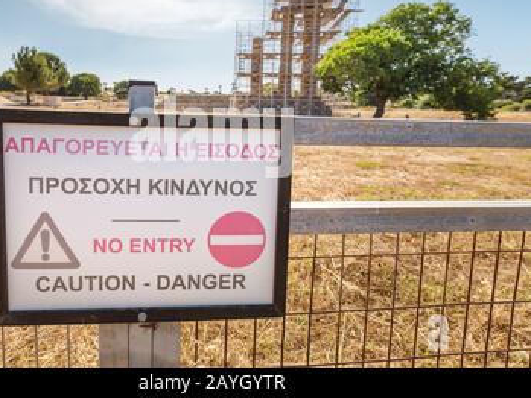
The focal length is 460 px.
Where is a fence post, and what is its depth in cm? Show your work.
Pixel: (139, 336)
Opposite edges: (139, 366), (142, 81)
Apparent size = sqrt((142 - 139)**2 + (366 - 81)**2) = 285 px
Real size ~ 66.9 cm
Depth = focal length * real size / apparent size = 460 * 66.9 / 285 = 108.0 cm
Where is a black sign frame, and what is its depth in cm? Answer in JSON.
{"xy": [116, 313], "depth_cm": 99.1}
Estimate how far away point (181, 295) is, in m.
1.01
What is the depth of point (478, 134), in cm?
113.2
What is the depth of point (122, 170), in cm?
96.4
